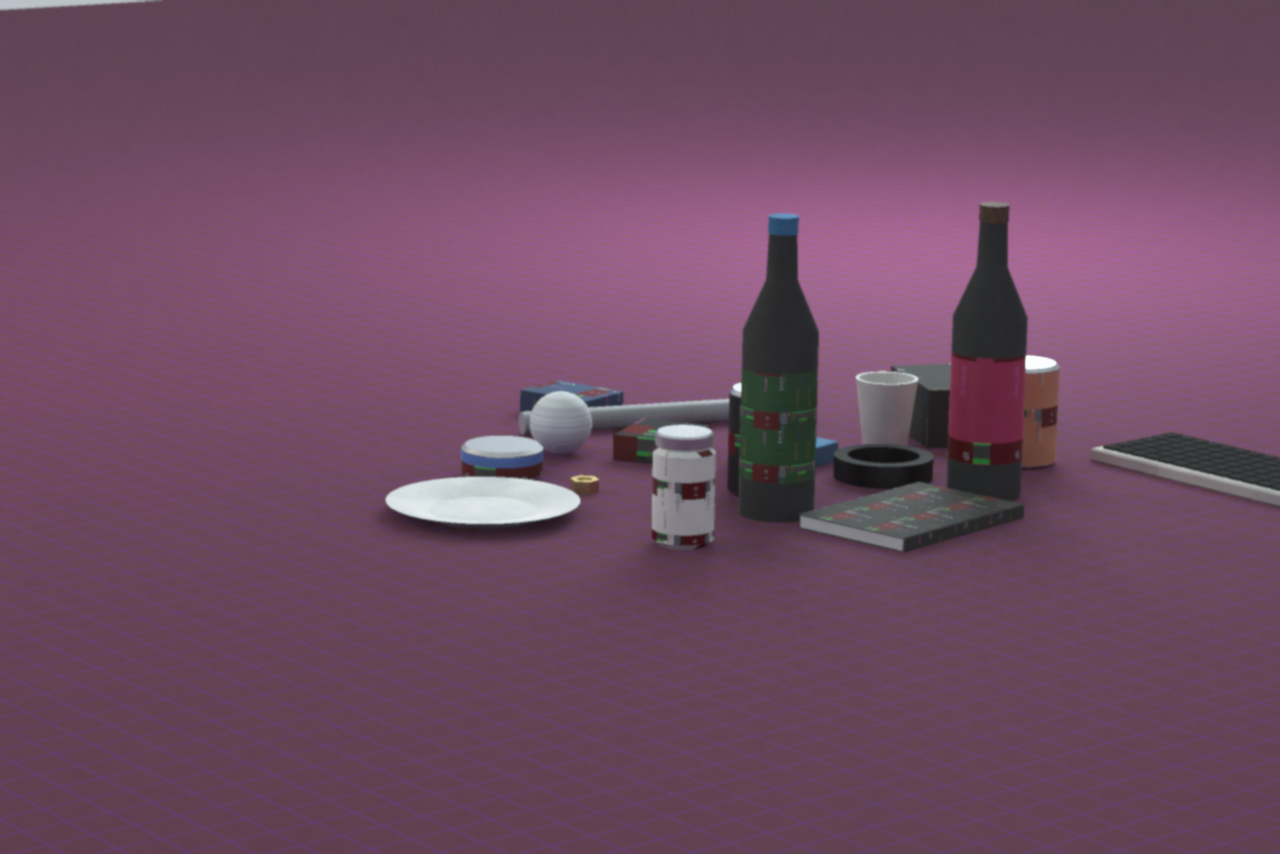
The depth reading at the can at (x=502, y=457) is 355 centimetres.
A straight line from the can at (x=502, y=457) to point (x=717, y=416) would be 38 centimetres long.
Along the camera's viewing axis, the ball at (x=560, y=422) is 367 centimetres out.
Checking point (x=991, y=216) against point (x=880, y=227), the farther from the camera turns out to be point (x=880, y=227).
